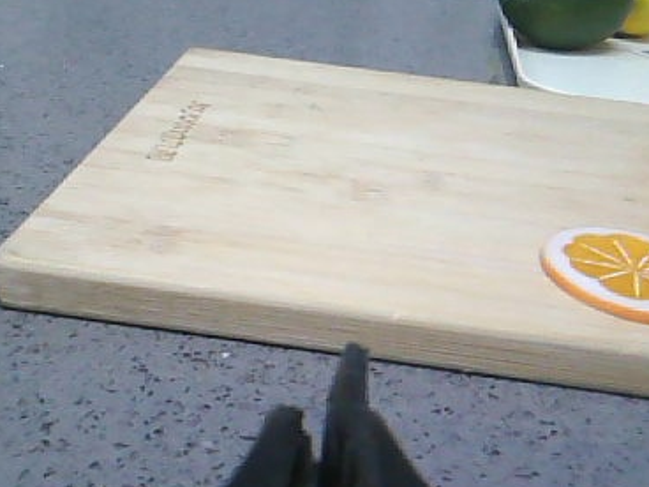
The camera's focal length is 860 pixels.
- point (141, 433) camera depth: 216 mm
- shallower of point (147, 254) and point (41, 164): point (147, 254)
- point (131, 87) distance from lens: 453 mm
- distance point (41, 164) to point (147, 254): 115 mm
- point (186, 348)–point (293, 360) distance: 31 mm
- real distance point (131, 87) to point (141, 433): 275 mm
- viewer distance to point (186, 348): 249 mm
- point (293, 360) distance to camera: 248 mm
